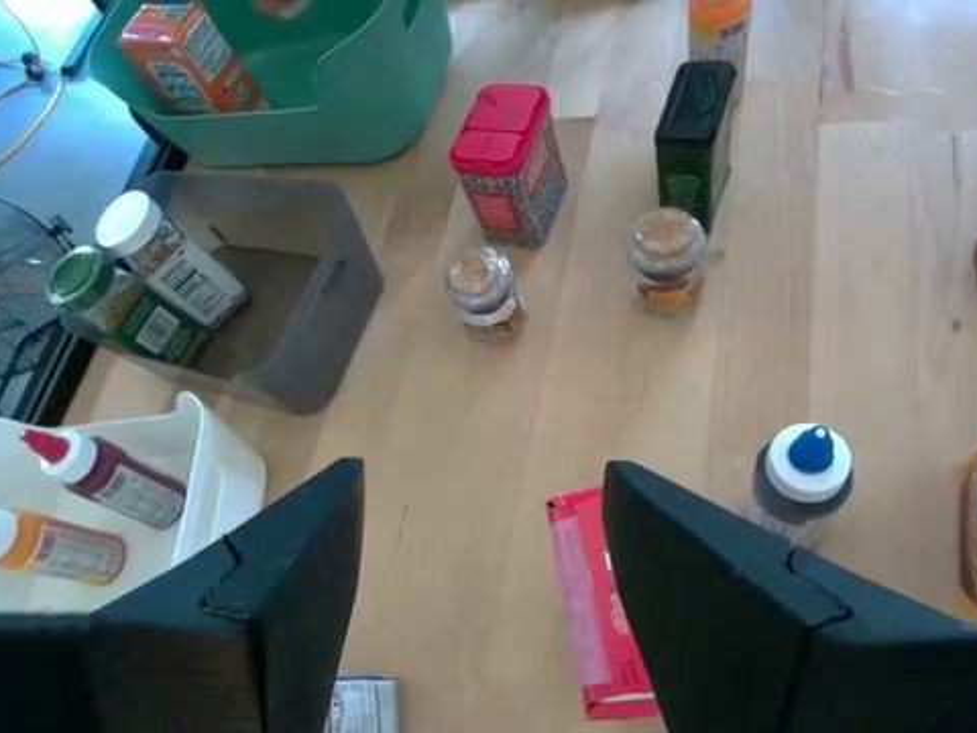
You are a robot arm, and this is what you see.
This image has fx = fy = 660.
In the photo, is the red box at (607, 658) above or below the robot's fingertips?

below

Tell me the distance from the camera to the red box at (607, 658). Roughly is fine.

0.21 m

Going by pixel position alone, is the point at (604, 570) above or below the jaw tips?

below

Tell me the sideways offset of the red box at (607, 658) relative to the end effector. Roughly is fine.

0.05 m right

